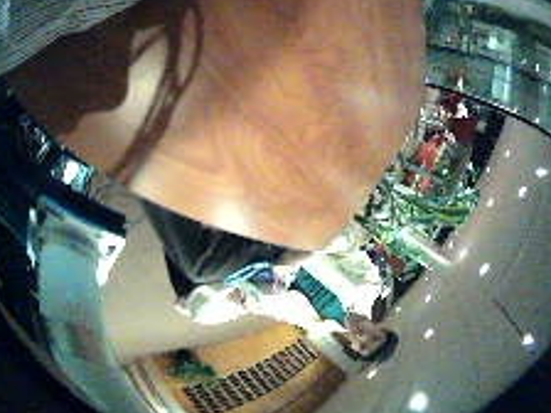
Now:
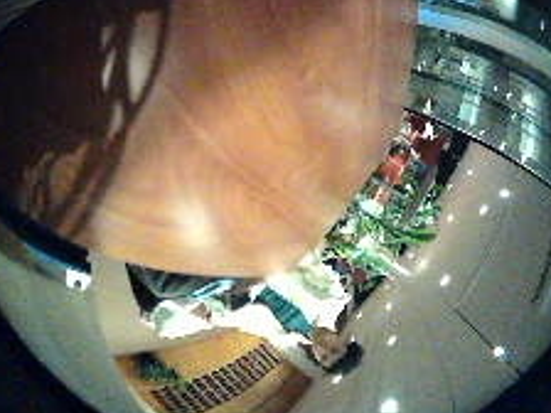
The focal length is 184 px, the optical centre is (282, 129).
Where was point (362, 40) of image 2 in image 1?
[364, 20]
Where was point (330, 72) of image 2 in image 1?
[337, 51]
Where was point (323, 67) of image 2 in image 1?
[329, 47]
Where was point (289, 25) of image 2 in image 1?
[293, 17]
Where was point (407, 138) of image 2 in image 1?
[441, 121]
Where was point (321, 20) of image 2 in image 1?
[320, 9]
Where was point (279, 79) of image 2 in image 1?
[291, 59]
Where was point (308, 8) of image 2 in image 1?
[307, 1]
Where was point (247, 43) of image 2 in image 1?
[262, 34]
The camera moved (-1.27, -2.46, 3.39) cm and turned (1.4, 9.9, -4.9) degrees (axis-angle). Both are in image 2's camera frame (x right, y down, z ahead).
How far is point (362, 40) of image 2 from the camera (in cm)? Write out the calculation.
In image 1: (364, 20)
Lens distortion: too large to triangulate
Depth ~ 19.2 cm
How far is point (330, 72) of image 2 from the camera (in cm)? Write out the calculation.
In image 1: (337, 51)
Lens distortion: too large to triangulate
Depth ~ 17.3 cm
